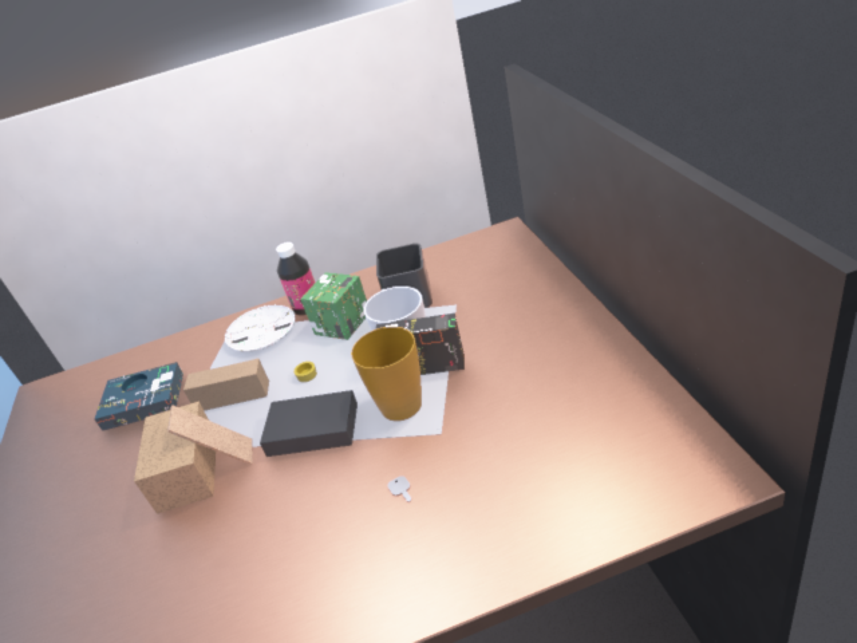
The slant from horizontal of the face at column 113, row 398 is 0°.
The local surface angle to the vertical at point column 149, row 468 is 89°.
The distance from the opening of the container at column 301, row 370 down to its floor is 0.5 inches.
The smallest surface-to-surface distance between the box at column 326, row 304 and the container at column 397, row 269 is 1.2 inches.
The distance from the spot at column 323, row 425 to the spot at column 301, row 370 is 7.0 inches.
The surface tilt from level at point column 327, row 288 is 0°.
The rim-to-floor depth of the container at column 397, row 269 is 3.0 inches.
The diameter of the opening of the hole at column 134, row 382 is 1.8 inches.
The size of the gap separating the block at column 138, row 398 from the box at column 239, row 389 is 1.5 inches.
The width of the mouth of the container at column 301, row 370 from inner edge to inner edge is 1.0 inches.
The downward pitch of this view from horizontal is 36°.
